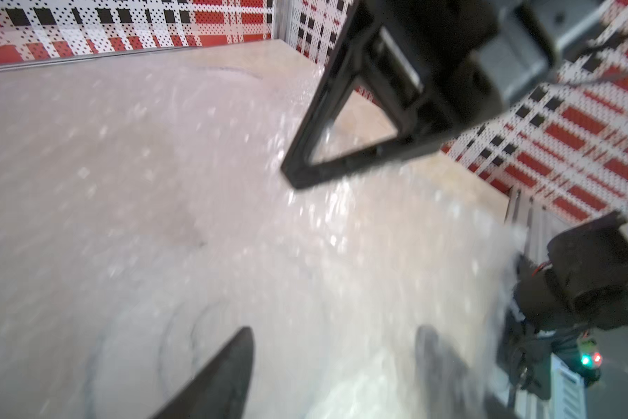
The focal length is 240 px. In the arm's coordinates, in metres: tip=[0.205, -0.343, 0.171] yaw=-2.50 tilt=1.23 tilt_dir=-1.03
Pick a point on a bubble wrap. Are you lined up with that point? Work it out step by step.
Bubble wrap: at (161, 243)
Where the gripper would land if it went straight down: (286, 393)
Error right in the picture ≈ -0.149 m
Error up in the picture ≈ 0.118 m
Picture right, in the arm's axes = (cos(yaw), sin(yaw)) = (cos(-2.50), sin(-2.50)) = (-0.801, -0.598)
Picture up, in the arm's axes = (-sin(yaw), cos(yaw)) = (0.598, -0.801)
Move = error right × picture right + error up × picture up = -0.149 × (-0.801, -0.598) + 0.118 × (0.598, -0.801) = (0.190, -0.005) m
New position = tip + move = (0.205, -0.343) + (0.190, -0.005) = (0.395, -0.348) m
Length of the move = √(0.190² + (-0.005)²) = 0.190 m
Lined up (within 0.02 m)? 0.190 ≥ 0.02, so no
